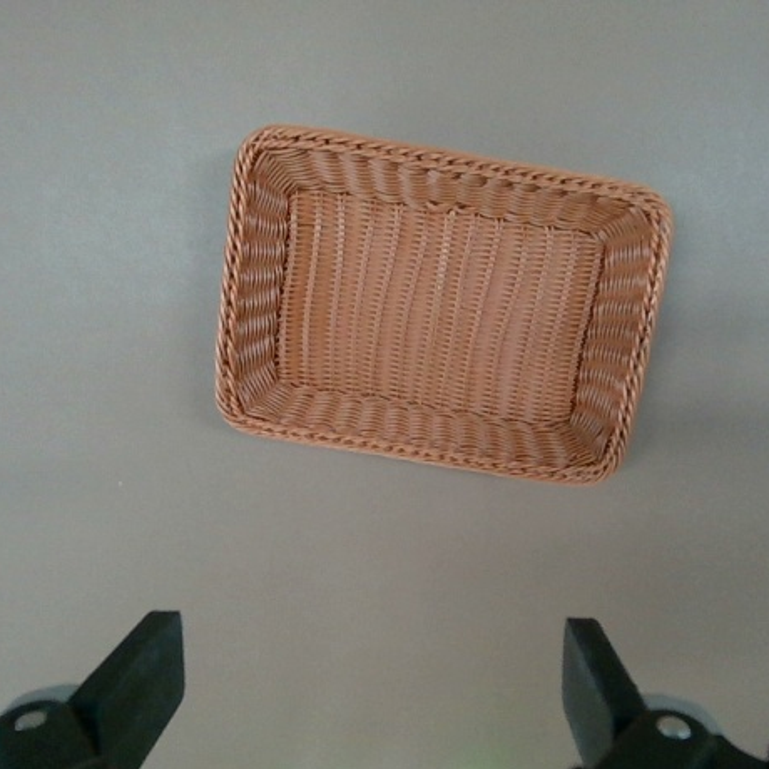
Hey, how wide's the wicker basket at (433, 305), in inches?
13.4in.
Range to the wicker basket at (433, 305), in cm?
57.5cm.
